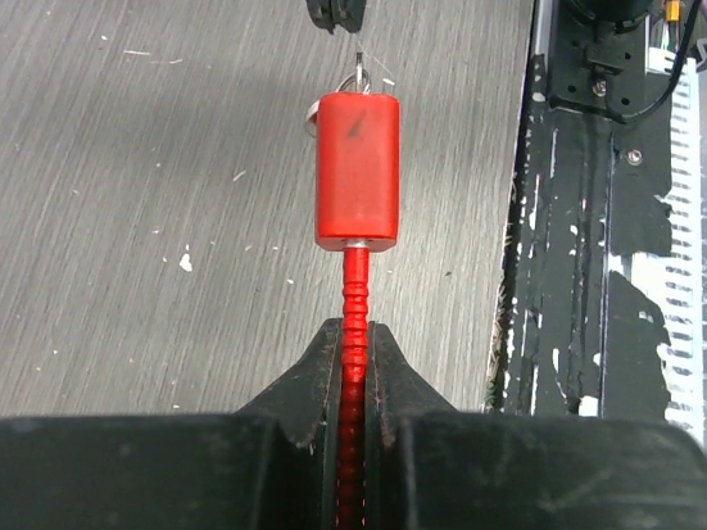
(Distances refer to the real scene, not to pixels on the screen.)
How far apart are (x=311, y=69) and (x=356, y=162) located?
273mm

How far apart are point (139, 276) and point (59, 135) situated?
108 mm

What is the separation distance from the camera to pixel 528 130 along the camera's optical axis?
0.353m

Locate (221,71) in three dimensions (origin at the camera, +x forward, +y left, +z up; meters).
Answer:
(0.342, 0.089, 0.131)

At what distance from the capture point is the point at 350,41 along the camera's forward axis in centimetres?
35.9

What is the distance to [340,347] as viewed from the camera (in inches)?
4.58

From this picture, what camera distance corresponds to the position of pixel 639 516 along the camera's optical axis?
3.0 cm

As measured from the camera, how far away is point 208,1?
357mm

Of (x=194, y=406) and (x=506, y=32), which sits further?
(x=506, y=32)

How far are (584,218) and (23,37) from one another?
1.286 feet

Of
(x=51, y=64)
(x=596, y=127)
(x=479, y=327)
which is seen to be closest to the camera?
(x=479, y=327)

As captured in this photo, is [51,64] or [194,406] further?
[51,64]

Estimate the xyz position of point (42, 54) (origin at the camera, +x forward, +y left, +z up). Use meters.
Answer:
(0.332, 0.204, 0.138)

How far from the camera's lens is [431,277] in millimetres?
313

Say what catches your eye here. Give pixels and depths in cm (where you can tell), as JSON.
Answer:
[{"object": "key", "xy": [356, 76]}, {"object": "red cylinder lock", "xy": [358, 170], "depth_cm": 10.3}]

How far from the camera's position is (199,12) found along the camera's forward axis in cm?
35.4

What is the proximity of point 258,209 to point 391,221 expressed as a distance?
0.223 m

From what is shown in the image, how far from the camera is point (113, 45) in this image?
33.9cm
